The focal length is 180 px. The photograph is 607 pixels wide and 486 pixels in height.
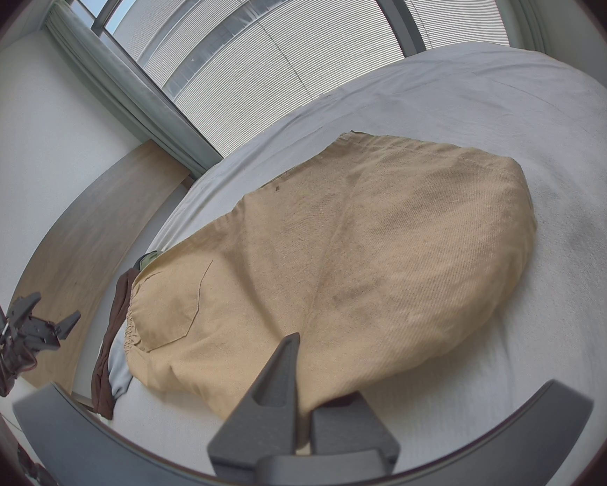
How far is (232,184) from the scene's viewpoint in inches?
17.59

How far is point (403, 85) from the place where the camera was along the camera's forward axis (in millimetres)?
284

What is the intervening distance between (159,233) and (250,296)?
92.8 centimetres

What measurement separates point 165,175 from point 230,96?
0.64 m

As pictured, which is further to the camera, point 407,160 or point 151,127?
point 151,127

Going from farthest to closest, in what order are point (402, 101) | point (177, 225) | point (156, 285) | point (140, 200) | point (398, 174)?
1. point (140, 200)
2. point (177, 225)
3. point (402, 101)
4. point (156, 285)
5. point (398, 174)

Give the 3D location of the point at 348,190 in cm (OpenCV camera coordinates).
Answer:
(3.8, -4.4, 14.7)

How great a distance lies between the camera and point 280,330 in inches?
4.13

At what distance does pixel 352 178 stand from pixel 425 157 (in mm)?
63

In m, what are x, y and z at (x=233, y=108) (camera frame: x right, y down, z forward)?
(-0.429, -0.821, 0.904)

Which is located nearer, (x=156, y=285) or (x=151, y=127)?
(x=156, y=285)

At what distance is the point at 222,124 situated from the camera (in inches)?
38.42

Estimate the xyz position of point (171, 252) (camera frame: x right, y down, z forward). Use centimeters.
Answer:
(-19.5, 1.4, 23.0)

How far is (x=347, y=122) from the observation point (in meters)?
0.29

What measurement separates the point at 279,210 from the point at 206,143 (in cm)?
118.4

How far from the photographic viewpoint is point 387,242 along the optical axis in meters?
0.09

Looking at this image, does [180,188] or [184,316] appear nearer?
[184,316]

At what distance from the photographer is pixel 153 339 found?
143 millimetres

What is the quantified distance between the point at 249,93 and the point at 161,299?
1.16 meters

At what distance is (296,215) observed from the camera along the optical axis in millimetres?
165

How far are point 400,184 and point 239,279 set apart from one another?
5.72 inches

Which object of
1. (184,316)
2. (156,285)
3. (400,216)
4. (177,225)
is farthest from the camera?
(177,225)

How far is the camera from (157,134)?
0.86 metres
